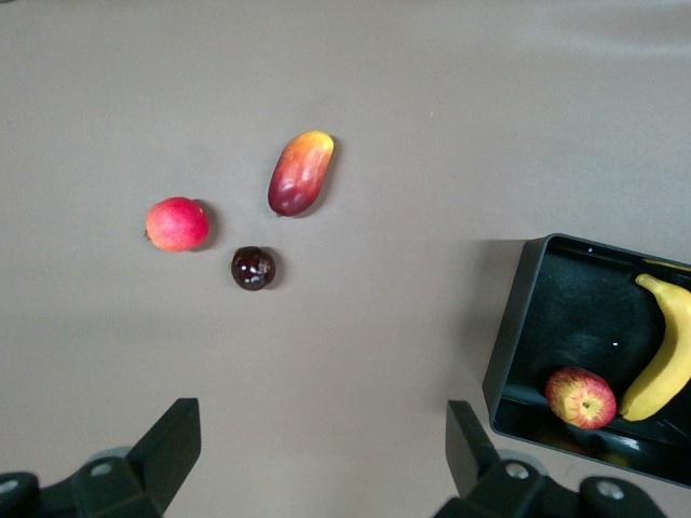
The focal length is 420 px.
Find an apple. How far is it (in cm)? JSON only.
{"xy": [582, 398], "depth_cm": 50.3}
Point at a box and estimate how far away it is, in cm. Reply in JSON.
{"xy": [517, 325], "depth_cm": 48.3}
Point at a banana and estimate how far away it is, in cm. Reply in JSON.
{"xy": [664, 362], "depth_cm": 52.0}
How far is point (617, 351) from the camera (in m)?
0.56
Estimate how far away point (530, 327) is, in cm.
56.5
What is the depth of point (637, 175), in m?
0.53
